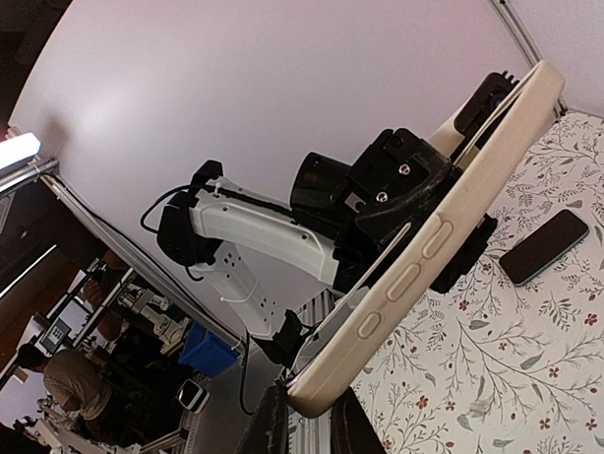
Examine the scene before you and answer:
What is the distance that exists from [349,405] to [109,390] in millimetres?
3080

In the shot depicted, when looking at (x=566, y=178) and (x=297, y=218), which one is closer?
(x=297, y=218)

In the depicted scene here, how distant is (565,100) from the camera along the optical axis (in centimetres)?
56.6

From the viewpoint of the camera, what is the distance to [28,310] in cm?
332.3

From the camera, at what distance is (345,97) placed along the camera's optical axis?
2.063 feet

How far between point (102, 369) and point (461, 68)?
3547mm

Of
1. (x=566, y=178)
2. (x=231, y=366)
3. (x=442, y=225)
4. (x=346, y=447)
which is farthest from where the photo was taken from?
(x=231, y=366)

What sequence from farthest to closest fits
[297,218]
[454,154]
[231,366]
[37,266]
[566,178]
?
[37,266] → [231,366] → [566,178] → [297,218] → [454,154]

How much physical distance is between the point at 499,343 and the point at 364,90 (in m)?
0.51

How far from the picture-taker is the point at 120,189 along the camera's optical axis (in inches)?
28.13

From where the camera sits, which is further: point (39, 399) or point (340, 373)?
point (39, 399)

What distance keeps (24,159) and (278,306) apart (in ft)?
2.09

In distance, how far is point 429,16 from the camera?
0.55 metres

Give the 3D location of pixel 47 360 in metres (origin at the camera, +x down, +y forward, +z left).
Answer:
(1.106, 2.076, 2.117)

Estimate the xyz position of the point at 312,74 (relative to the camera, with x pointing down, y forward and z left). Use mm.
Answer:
(-298, 610, -20)

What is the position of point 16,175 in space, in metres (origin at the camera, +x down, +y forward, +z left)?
(-0.112, 0.542, 0.624)

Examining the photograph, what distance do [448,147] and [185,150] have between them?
595 mm

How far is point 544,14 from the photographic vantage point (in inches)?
16.88

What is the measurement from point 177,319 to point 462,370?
131.0cm

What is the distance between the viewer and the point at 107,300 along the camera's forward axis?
2.871 ft

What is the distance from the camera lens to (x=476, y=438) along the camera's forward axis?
0.30m

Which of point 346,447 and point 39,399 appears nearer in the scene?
point 346,447

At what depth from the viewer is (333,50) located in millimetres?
589
